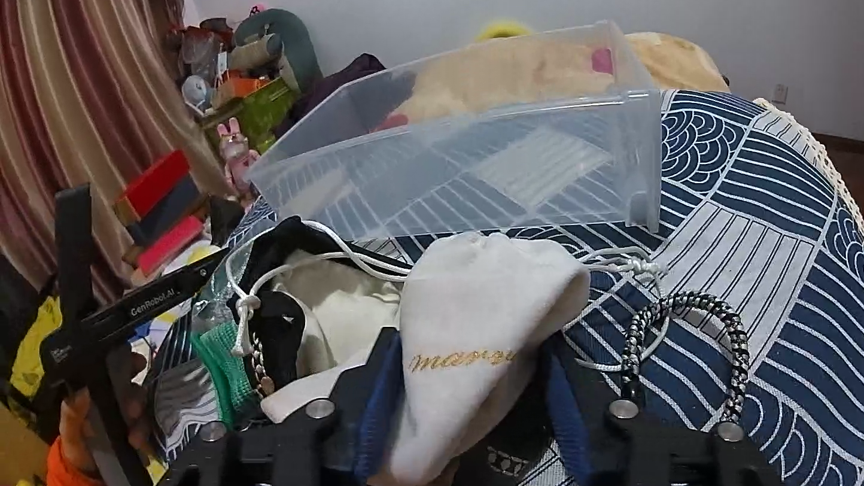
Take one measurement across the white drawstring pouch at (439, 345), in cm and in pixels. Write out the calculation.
Real span ~ 4.4 cm
Opposite edges: (398, 316), (516, 401)
Apparent span = sqrt((516 - 398)**2 + (401 - 316)**2) = 145 px
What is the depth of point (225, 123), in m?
0.93
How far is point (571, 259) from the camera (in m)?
0.11
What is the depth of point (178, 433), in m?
0.16
